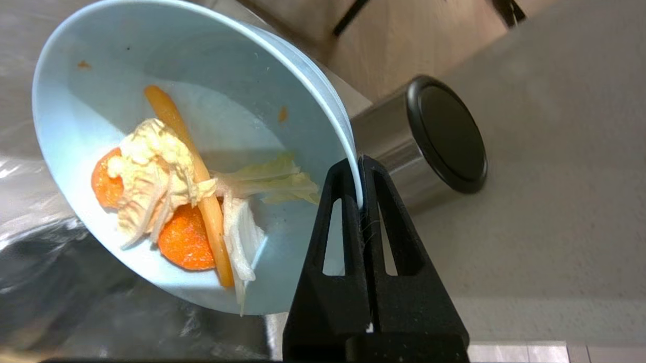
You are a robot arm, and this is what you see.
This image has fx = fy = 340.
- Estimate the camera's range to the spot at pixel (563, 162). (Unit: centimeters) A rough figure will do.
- 52 centimeters.
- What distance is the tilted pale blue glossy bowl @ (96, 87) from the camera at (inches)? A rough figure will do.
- 5 inches.
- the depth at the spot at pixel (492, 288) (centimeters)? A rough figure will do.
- 52 centimeters.
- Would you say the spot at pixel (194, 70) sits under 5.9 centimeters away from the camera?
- No.
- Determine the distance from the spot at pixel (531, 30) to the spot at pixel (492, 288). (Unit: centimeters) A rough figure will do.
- 58 centimeters.
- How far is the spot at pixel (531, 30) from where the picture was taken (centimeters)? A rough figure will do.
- 73 centimeters.
